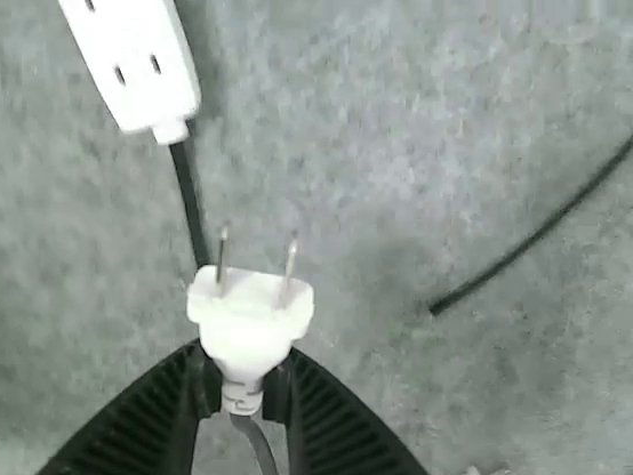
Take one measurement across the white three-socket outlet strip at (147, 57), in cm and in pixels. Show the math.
Real size ≈ 3.2 cm
Endpoints: (94, 81), (186, 41)
Size in pixels = √((186 - 94)² + (81 - 41)²) = 100 px
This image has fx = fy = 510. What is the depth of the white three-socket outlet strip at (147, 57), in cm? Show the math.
Distance = focal length × real size / size in pixels = 510 × 3.2 / 100 = 16.3 cm
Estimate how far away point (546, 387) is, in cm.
23.8
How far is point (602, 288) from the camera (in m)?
0.22
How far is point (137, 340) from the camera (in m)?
0.23
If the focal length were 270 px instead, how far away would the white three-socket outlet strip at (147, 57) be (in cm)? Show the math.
Distance = focal length × real size / size in pixels = 270 × 3.2 / 100 = 8.6 cm
